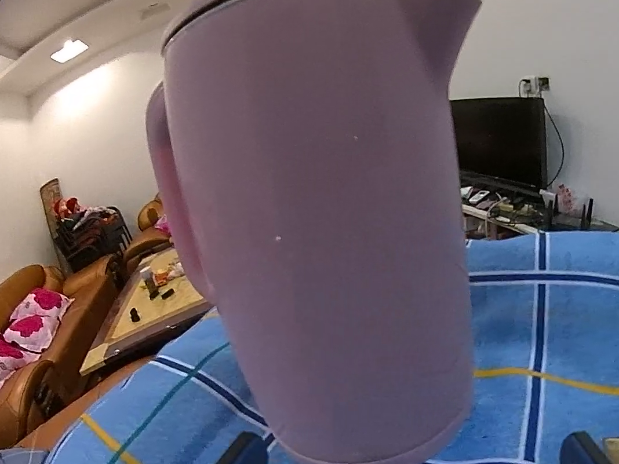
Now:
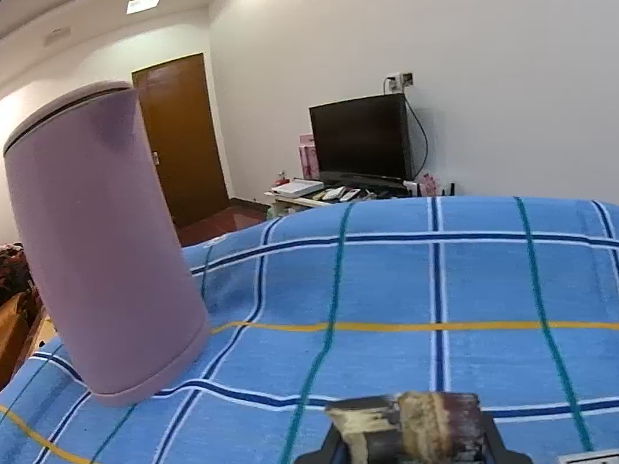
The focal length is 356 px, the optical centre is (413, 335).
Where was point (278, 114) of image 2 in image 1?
hidden
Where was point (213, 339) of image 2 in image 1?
[480, 386]
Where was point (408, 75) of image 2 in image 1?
[544, 80]
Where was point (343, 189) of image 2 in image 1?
[471, 189]
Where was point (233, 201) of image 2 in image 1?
hidden
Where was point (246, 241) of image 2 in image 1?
[509, 258]
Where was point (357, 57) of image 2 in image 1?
[487, 54]
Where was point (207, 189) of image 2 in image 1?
hidden
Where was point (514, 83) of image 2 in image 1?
out of view
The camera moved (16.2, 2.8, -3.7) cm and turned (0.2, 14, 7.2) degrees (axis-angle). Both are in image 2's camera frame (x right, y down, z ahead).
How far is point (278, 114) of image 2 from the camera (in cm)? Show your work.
Match in image 1: hidden, so can't triangulate
Depth ~ 226.2 cm
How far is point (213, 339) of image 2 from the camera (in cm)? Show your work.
Match in image 1: (480, 386)
Lens distortion: too large to triangulate
Depth ~ 26.3 cm
